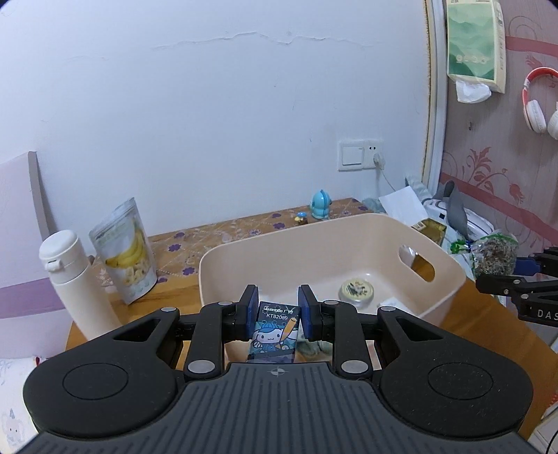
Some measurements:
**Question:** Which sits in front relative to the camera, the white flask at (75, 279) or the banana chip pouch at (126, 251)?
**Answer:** the white flask

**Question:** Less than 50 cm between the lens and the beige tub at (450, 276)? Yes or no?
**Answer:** yes

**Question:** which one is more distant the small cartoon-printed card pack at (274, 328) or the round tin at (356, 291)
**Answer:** The farther one is the round tin.

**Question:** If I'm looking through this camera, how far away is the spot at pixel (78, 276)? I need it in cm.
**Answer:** I'd estimate 24.8 cm.

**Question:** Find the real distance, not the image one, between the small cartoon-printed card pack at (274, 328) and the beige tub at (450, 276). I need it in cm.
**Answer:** Close to 28.1 cm.

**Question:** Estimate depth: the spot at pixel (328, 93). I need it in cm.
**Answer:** Roughly 61.2 cm.

